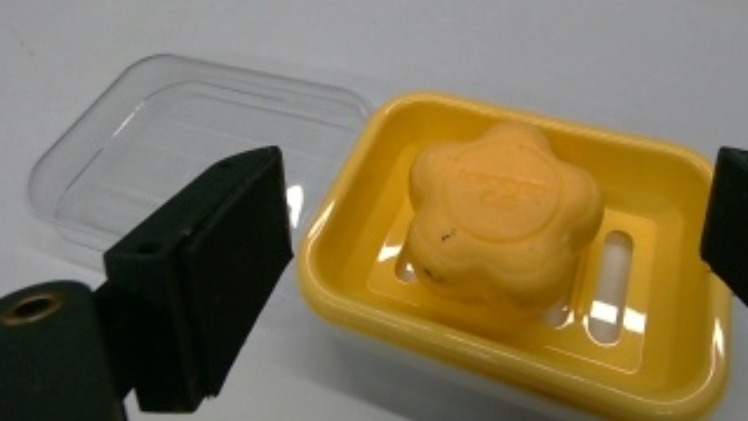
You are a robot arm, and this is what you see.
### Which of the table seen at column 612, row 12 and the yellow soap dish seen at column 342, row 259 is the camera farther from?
The table.

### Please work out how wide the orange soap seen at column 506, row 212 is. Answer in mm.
60mm.

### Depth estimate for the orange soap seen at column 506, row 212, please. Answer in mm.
154mm.

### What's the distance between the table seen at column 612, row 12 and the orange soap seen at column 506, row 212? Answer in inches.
6.7in.

